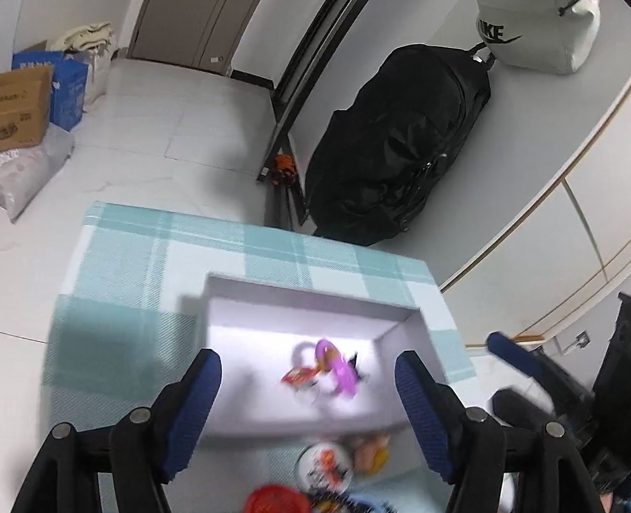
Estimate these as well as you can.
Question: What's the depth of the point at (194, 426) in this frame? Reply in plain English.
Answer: The distance from the camera to the point at (194, 426) comes out to 0.073 meters.

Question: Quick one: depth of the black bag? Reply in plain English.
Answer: The camera sees the black bag at a depth of 0.451 meters.

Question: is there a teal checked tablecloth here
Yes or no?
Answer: yes

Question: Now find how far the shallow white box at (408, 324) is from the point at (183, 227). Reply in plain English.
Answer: The shallow white box at (408, 324) lies at a distance from the point at (183, 227) of about 0.230 meters.

